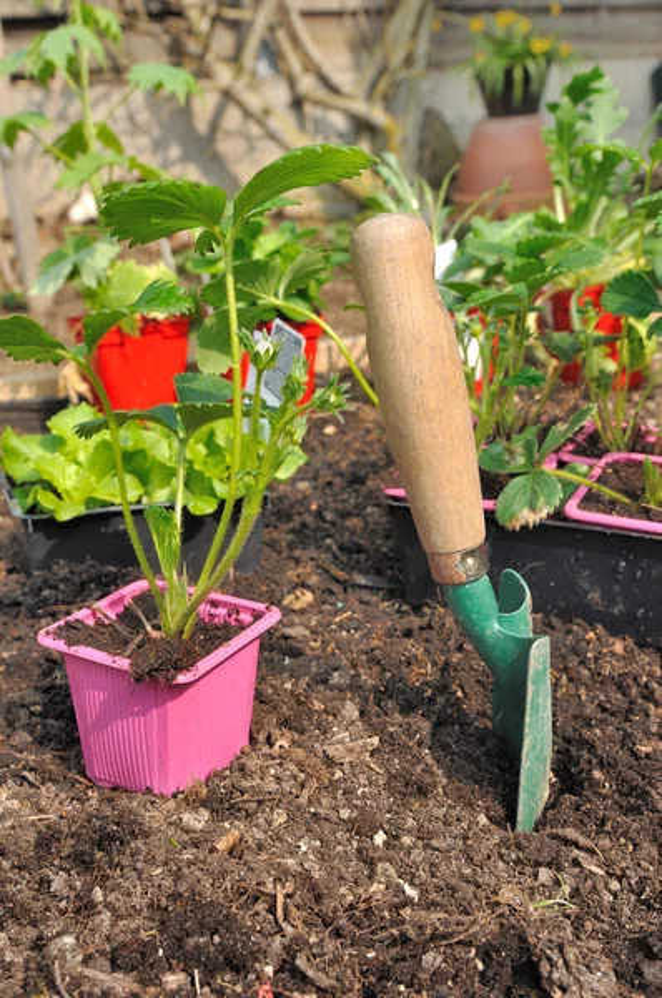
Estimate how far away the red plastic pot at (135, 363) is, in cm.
92.4
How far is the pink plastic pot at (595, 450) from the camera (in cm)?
73.8
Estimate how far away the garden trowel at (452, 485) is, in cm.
47.3
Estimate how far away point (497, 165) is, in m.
1.423
